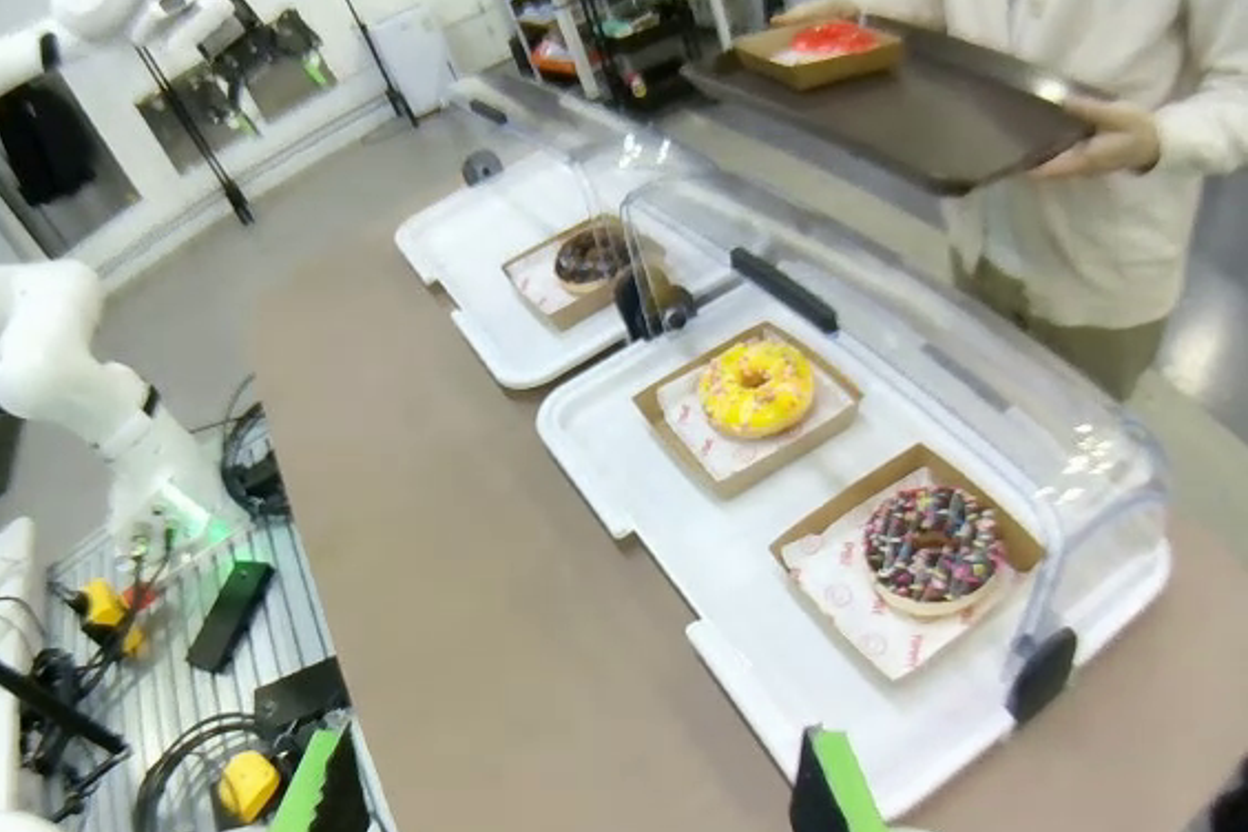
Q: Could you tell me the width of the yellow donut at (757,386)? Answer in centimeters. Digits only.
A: 9.2
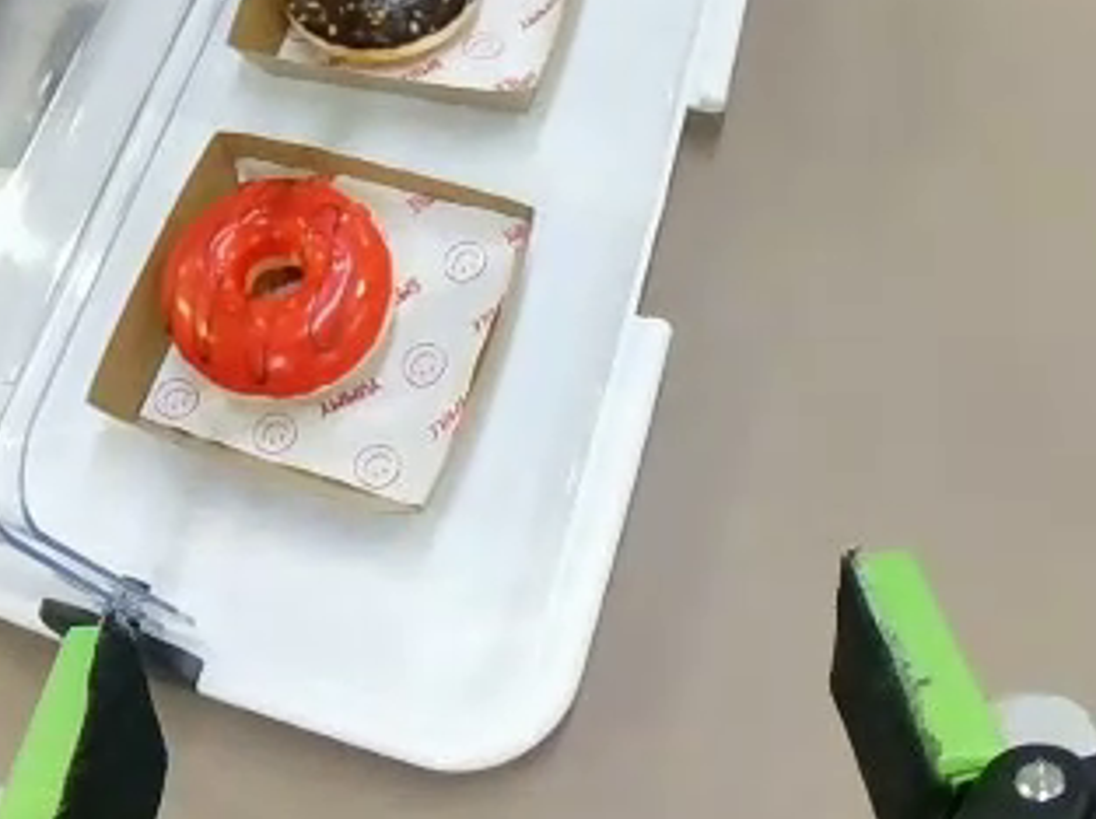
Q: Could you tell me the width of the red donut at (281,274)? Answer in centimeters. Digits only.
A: 8.8
